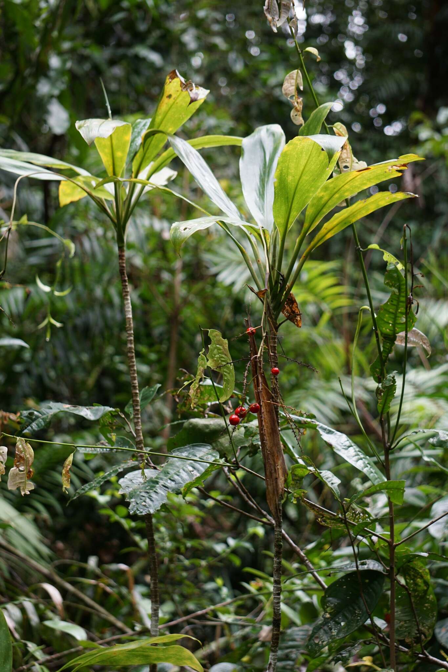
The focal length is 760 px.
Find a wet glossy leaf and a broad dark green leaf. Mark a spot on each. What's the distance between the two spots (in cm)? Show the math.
Wet glossy leaf: pixel (352, 186), depth ~ 112.4 cm
Broad dark green leaf: pixel (392, 316), depth ~ 118.7 cm
Offset in the image plane ~ 20.4 cm
Depth offset = 118.7 - 112.4 = 6.3 cm
Total distance = sqrt(offset in the image plane**2 + depth offset**2) = sqrt(20.4**2 + 6.3**2) = 21.4 cm
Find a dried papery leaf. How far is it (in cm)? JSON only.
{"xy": [268, 435], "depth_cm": 108.2}
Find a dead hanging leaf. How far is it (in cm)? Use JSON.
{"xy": [22, 468], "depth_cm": 109.8}
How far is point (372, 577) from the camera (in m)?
1.209
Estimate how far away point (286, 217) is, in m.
1.146
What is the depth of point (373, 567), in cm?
123.6
